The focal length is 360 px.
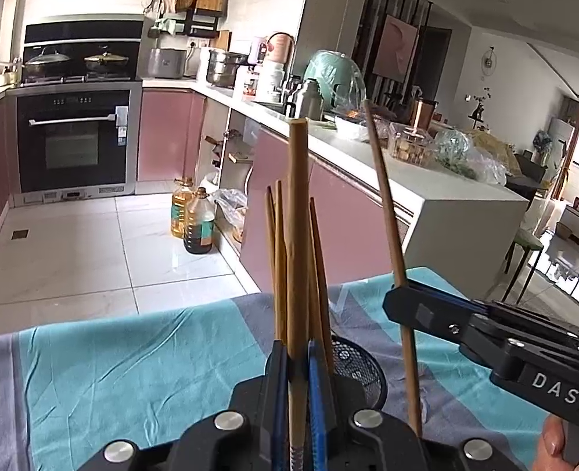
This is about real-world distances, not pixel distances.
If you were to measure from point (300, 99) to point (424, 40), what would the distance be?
3.15 meters

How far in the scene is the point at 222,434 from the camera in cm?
7.0

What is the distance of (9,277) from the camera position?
4.294ft

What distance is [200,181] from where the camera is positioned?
208.0 cm

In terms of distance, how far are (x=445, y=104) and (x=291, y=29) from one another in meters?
3.04

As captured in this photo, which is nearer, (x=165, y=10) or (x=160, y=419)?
(x=160, y=419)

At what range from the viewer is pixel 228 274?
67.55 inches

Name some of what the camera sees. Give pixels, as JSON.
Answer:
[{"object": "mesh holder", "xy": [359, 366]}]

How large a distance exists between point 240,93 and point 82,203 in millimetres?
1235

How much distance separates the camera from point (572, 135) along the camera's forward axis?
15.349 feet

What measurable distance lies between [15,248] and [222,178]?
1203 mm

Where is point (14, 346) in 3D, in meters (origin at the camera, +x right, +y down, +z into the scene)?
(-0.277, 0.105, 0.266)

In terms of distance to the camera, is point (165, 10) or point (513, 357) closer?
point (513, 357)

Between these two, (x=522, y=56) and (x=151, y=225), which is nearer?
(x=151, y=225)

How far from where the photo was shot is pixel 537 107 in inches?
187.62

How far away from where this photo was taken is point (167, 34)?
7.388ft

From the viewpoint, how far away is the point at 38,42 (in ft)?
5.61

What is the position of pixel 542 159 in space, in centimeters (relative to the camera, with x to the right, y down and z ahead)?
(436.3, -140.6, 497.6)
